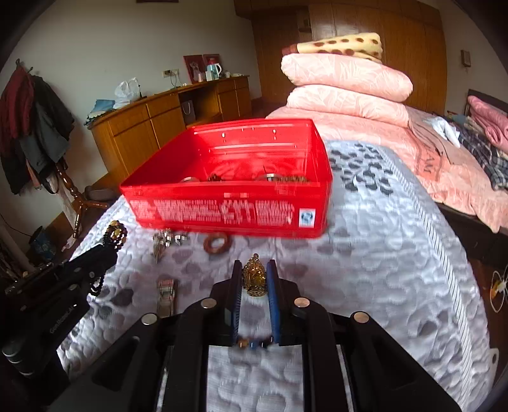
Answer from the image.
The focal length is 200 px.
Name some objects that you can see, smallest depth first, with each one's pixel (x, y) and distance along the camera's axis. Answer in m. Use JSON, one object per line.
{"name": "beaded bracelet", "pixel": [242, 343], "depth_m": 0.125}
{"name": "brown ring bangle", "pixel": [207, 247], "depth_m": 0.198}
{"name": "brown ring bangle", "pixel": [270, 177], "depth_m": 0.276}
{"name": "red plastic box", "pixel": [263, 177], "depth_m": 0.282}
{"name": "pink folded quilt", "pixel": [364, 76], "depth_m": 0.595}
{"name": "pink folded quilt", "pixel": [322, 98], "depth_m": 0.770}
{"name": "white plastic bag", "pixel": [128, 92], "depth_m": 1.132}
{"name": "wooden desk", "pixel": [125, 138], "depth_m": 1.210}

